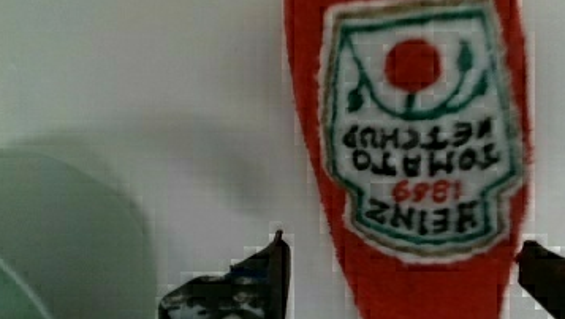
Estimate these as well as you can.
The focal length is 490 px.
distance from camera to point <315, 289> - 207 millimetres.
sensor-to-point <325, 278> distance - 207 millimetres.
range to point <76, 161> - 207 millimetres.
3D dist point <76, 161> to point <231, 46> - 80 millimetres.
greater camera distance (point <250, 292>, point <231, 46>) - Point <231, 46>.
